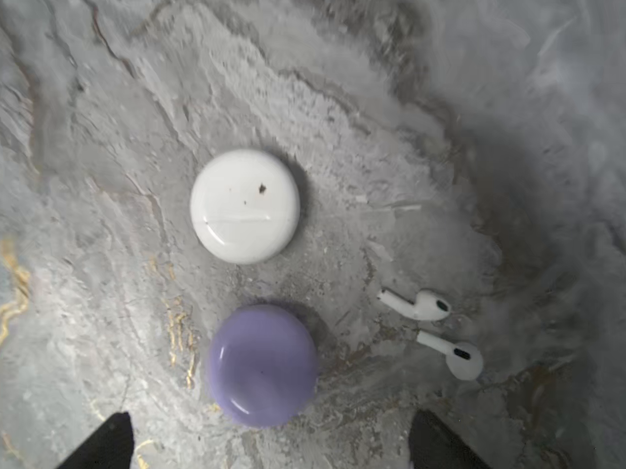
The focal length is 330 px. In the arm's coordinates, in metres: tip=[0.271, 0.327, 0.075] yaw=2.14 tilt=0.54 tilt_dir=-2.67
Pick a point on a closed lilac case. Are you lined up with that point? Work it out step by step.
Closed lilac case: pixel (262, 366)
Going straight down, the gripper lands at: (260, 378)
Error right in the image ≈ 0.000 m
Error up in the image ≈ 0.004 m
Image right, in the arm's axes = (cos(yaw), sin(yaw)) = (cos(2.14), sin(2.14)) = (-0.539, 0.842)
Image up, in the arm's axes = (-sin(yaw), cos(yaw)) = (-0.842, -0.539)
Move = error right × image right + error up × image up = 0.000 × (-0.539, 0.842) + 0.004 × (-0.842, -0.539) = (-0.003, -0.002) m
Target = tip + move = (0.271, 0.327) + (-0.003, -0.002) = (0.268, 0.325) m
Length of the move = √((-0.003)² + (-0.002)²) = 0.004 m
Lined up (within 0.02 m)? 0.004 < 0.02, so yes
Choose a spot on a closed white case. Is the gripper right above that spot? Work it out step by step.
Closed white case: pixel (244, 206)
Going straight down, the gripper lands at: (260, 378)
Error right in the image ≈ -0.006 m
Error up in the image ≈ 0.068 m
Image right, in the arm's axes = (cos(yaw), sin(yaw)) = (cos(2.14), sin(2.14)) = (-0.539, 0.842)
Image up, in the arm's axes = (-sin(yaw), cos(yaw)) = (-0.842, -0.539)
Move = error right × image right + error up × image up = -0.006 × (-0.539, 0.842) + 0.068 × (-0.842, -0.539) = (-0.054, -0.042) m
Target = tip + move = (0.271, 0.327) + (-0.054, -0.042) = (0.217, 0.285) m
Length of the move = √((-0.054)² + (-0.042)²) = 0.068 m
Lined up (within 0.02 m)? 0.068 ≥ 0.02, so no
